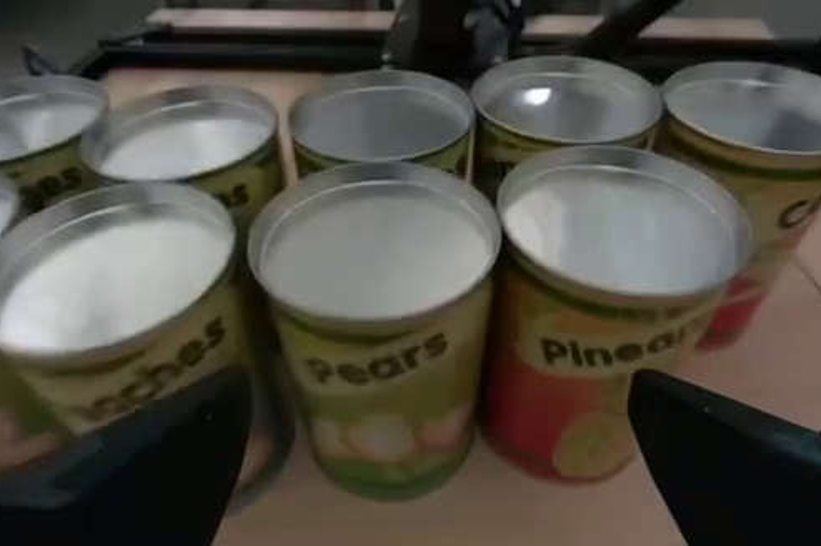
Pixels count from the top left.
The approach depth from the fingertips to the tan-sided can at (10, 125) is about 0.119 m.
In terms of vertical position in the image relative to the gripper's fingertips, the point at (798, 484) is further down.
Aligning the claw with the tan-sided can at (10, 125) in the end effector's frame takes 0.162 m to the left and 0.050 m up.
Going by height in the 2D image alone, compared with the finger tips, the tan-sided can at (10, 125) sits higher.
